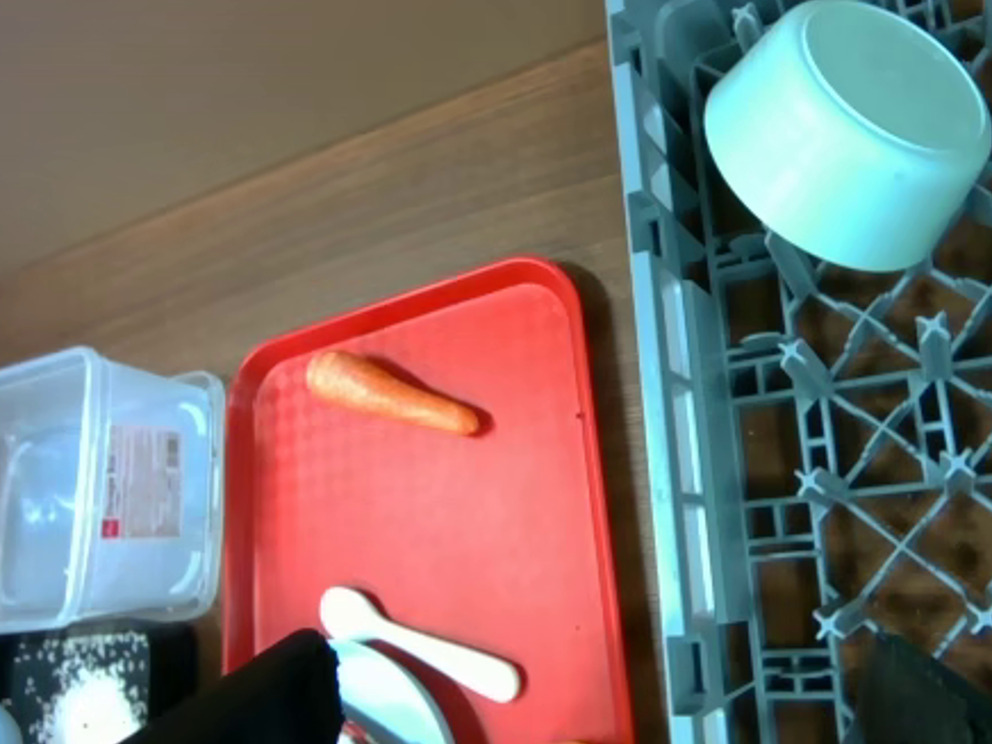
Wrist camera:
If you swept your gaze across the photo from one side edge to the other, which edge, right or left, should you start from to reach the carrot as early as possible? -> Left
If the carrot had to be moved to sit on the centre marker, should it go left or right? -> Right
